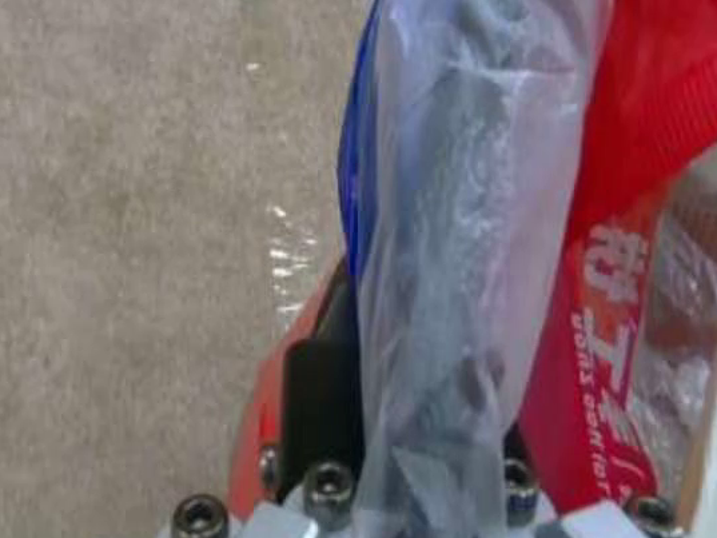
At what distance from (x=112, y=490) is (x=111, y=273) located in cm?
12.3

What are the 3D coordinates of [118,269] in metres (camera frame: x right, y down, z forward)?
(-0.175, 0.000, 0.465)

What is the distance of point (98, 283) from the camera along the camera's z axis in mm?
455

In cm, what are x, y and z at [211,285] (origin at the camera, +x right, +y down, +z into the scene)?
(-11.0, 0.9, 48.4)

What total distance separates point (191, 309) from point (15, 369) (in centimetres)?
12.2

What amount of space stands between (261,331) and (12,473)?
0.594ft

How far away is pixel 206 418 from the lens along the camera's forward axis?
43.8cm

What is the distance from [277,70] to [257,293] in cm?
18.3

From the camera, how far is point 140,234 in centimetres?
48.3

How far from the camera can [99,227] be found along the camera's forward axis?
18.66 inches

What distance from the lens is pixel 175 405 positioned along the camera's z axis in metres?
0.435

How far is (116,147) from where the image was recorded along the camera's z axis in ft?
1.668

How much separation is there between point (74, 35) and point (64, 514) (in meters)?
0.311

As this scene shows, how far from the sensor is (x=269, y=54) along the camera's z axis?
1.987 ft

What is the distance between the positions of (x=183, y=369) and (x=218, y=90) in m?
0.206

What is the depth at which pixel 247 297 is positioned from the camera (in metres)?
0.490

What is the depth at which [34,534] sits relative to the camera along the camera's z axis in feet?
1.225

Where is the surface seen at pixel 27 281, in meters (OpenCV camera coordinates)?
(-0.230, 0.006, 0.439)
